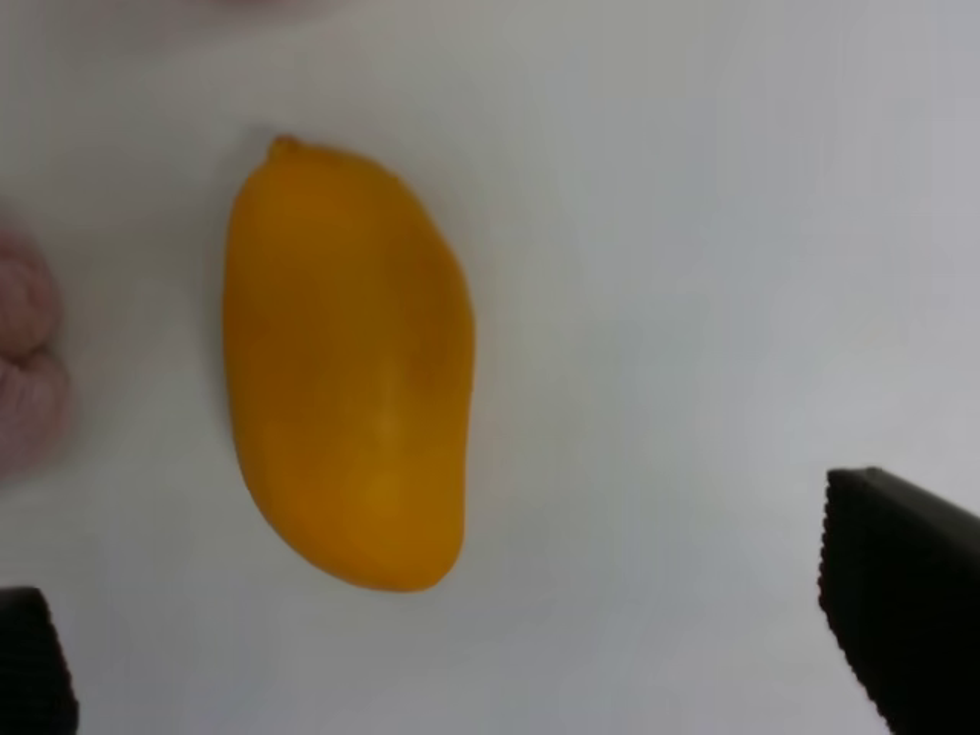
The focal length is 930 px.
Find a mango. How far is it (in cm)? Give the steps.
Position in the image: (348, 360)
Edges: (339, 577), (354, 153)
Span in pixels = √((354 - 339)² + (577 - 153)²) = 424 px
Actual span ≈ 11.6 cm
Depth = focal length · actual span / span in pixels = 930 · 11.6 / 424 = 25.4 cm
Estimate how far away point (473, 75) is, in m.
0.276
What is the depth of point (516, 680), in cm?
28.9
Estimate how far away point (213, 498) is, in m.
0.292
